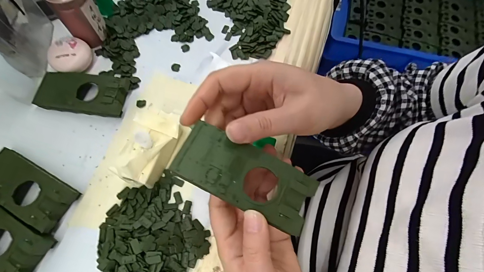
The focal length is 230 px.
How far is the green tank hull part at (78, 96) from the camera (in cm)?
27.8
